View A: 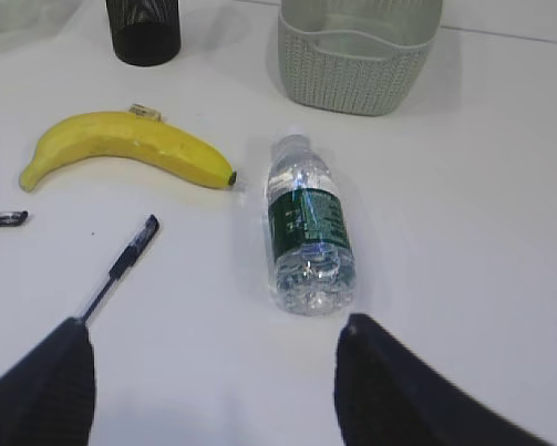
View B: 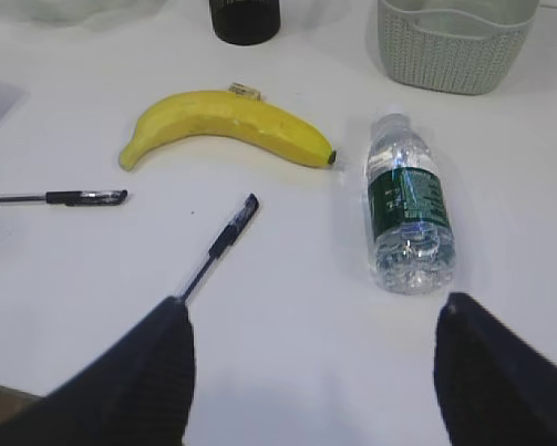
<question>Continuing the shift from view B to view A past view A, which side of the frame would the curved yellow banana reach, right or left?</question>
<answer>Left</answer>
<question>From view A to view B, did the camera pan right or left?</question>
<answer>Left</answer>
